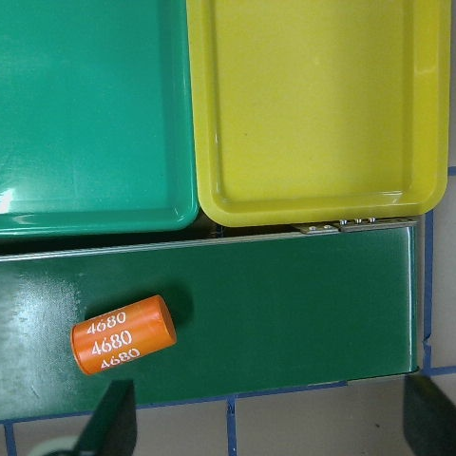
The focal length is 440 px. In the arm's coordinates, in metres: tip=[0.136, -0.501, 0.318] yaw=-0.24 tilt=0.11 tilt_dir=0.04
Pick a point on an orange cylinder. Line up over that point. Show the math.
Orange cylinder: at (138, 330)
Where the gripper would land: (217, 270)
Offset right in the picture: about -0.071 m
Offset up in the picture: about -0.046 m
Picture right, in the arm's axes = (cos(yaw), sin(yaw)) = (cos(-0.24), sin(-0.24)) = (0.971, -0.238)
Picture up, in the arm's axes = (-sin(yaw), cos(yaw)) = (0.238, 0.971)
Move = offset right * picture right + offset up * picture up = -0.071 * (0.971, -0.238) + (-0.046) * (0.238, 0.971) = (-0.080, -0.028) m
Target = tip + move = (0.136, -0.501) + (-0.080, -0.028) = (0.056, -0.529) m
Length of the move = sqrt((-0.080)^2 + (-0.028)^2) = 0.085 m
Already lined up (within 0.02 m)? 0.085 >= 0.02, so no
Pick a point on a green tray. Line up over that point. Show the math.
Green tray: at (59, 104)
Where the gripper would land: (217, 270)
Offset right in the picture: about -0.149 m
Offset up in the picture: about 0.161 m
Picture right, in the arm's axes = (cos(yaw), sin(yaw)) = (cos(-0.24), sin(-0.24)) = (0.971, -0.238)
Picture up, in the arm's axes = (-sin(yaw), cos(yaw)) = (0.238, 0.971)
Move = offset right * picture right + offset up * picture up = -0.149 * (0.971, -0.238) + 0.161 * (0.238, 0.971) = (-0.106, 0.192) m
Target = tip + move = (0.136, -0.501) + (-0.106, 0.192) = (0.030, -0.309) m
Length of the move = sqrt((-0.106)^2 + 0.192^2) = 0.219 m
Already lined up (within 0.02 m)? 0.219 >= 0.02, so no
